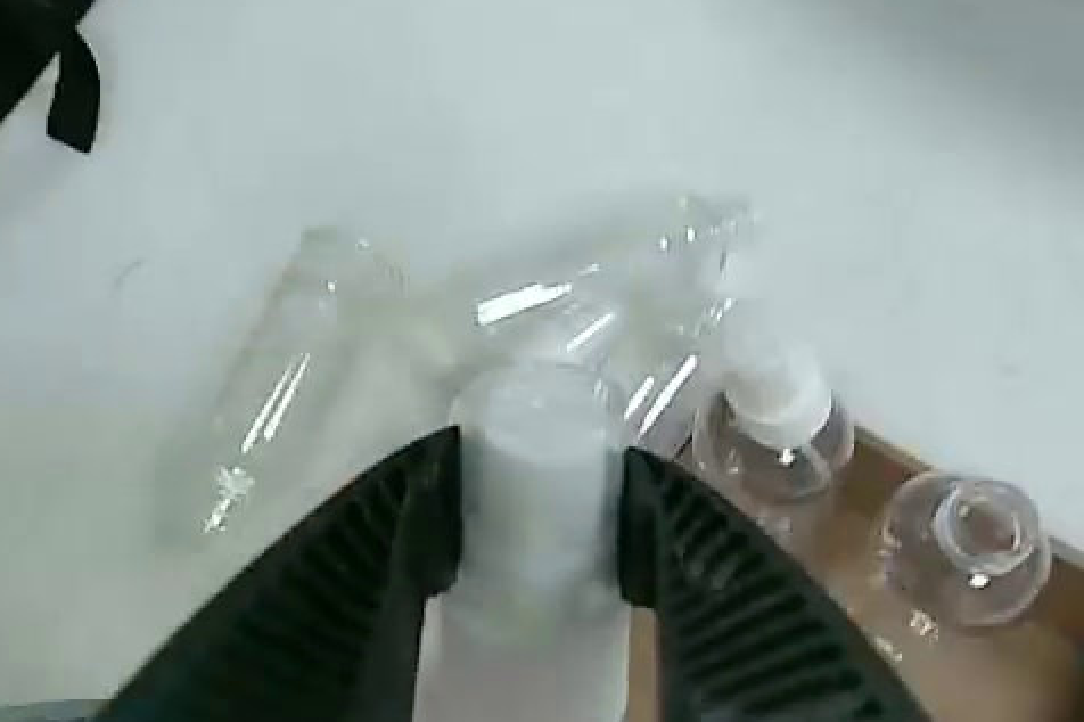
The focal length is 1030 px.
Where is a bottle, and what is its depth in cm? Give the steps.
Location: (244, 461)
Endpoints: (209, 534), (377, 255)
Size in the image = √((377 - 209)² + (534 - 255)²) = 326 px
Physical size ≈ 12.6 cm
Distance = focal length · physical size / size in the image = 1030 · 12.6 / 326 = 39.8 cm
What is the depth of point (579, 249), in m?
0.415
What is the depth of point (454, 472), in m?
0.134
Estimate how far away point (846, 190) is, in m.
0.412
